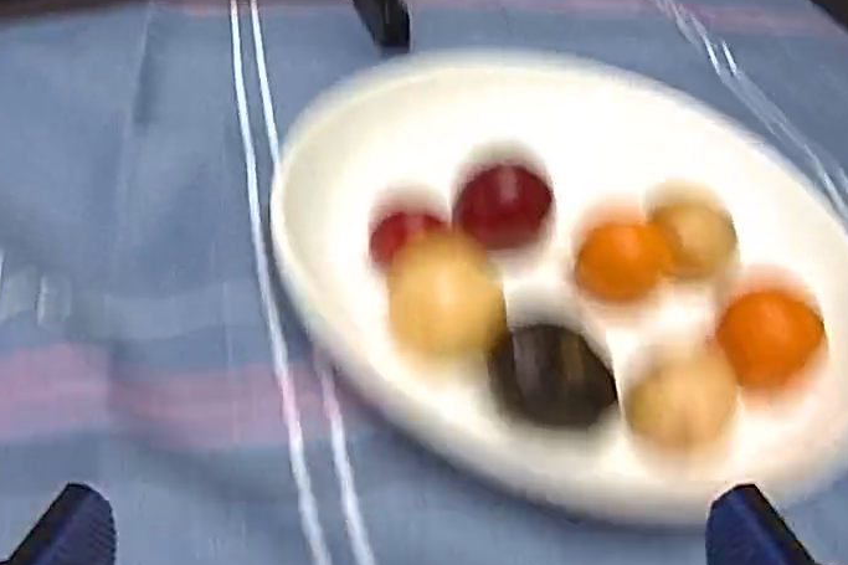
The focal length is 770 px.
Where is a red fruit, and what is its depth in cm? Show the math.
Position in the image: (500, 201)
Edge pixels: (467, 177), (542, 232)
Size in the image = sqrt((542 - 467)**2 + (232 - 177)**2) = 93 px
Physical size ~ 3.5 cm
Depth = focal length * physical size / size in the image = 770 * 3.5 / 93 = 29.0 cm
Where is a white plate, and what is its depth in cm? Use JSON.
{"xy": [404, 128], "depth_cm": 34.2}
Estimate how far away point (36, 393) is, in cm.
22.9
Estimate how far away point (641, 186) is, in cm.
35.5
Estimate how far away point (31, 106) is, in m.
0.352
